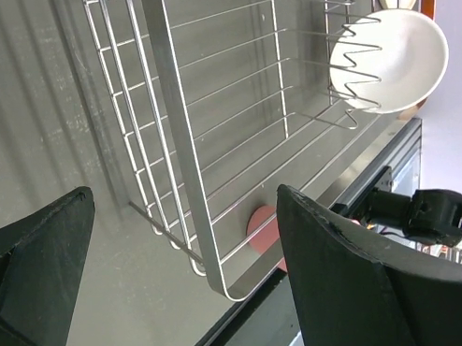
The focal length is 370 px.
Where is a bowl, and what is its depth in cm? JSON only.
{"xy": [411, 58], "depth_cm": 40.7}
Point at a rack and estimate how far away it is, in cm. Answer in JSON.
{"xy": [171, 81], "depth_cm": 16.7}
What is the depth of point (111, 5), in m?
0.260
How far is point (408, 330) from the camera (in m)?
0.061
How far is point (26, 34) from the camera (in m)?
0.223
